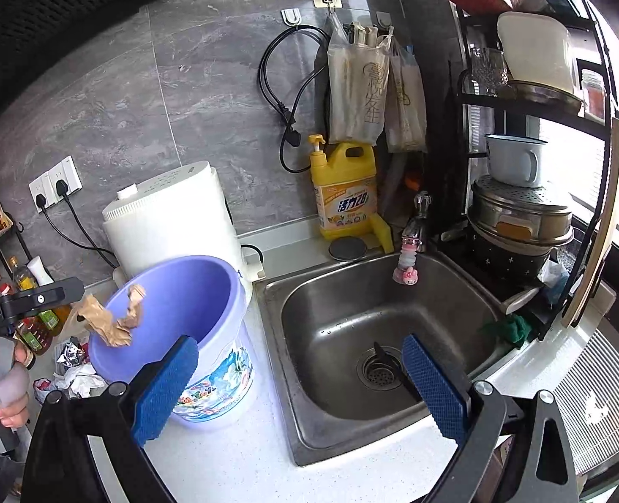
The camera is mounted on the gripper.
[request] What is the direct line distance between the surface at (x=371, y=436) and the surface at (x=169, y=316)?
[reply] 31.3 centimeters
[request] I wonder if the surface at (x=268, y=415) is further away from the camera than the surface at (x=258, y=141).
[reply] No
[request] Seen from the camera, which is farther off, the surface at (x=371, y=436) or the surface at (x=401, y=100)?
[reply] The surface at (x=401, y=100)
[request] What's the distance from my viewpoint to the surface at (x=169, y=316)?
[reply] 32.9 centimeters
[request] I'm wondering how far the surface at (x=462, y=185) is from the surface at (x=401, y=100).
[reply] 22.3 centimeters
